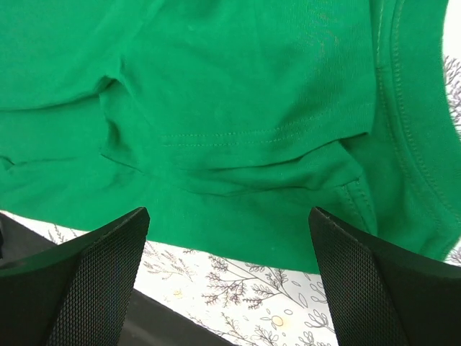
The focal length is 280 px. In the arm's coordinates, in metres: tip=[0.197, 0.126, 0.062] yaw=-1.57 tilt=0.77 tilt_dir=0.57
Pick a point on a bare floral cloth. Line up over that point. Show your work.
Bare floral cloth: at (255, 305)
Spot straight below the gripper: (260, 190)
Offset right in the picture: about -0.005 m
Offset up in the picture: about -0.097 m
Picture right, in the arm's axes = (cos(yaw), sin(yaw)) = (cos(-1.57), sin(-1.57)) = (0.001, -1.000)
Picture up, in the arm's axes = (-sin(yaw), cos(yaw)) = (1.000, 0.001)
Move = offset right * picture right + offset up * picture up = -0.005 * (0.001, -1.000) + (-0.097) * (1.000, 0.001) = (-0.097, 0.005) m
Goal = tip + move = (0.197, 0.126) + (-0.097, 0.005) = (0.100, 0.131) m
Distance to move = sqrt((-0.097)^2 + 0.005^2) = 0.097 m
Lined up before moving (within 0.02 m)? 0.097 >= 0.02, so no
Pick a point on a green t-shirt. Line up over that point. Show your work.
Green t-shirt: at (229, 117)
Spot straight below the gripper: (260, 190)
Offset right in the picture: about -0.019 m
Offset up in the picture: about 0.048 m
Picture right, in the arm's axes = (cos(yaw), sin(yaw)) = (cos(-1.57), sin(-1.57)) = (0.001, -1.000)
Picture up, in the arm's axes = (-sin(yaw), cos(yaw)) = (1.000, 0.001)
Move = offset right * picture right + offset up * picture up = -0.019 * (0.001, -1.000) + 0.048 * (1.000, 0.001) = (0.048, 0.019) m
Goal = tip + move = (0.197, 0.126) + (0.048, 0.019) = (0.245, 0.145) m
Distance to move = sqrt(0.048^2 + 0.019^2) = 0.052 m
Lined up before moving (within 0.02 m)? 0.052 >= 0.02, so no
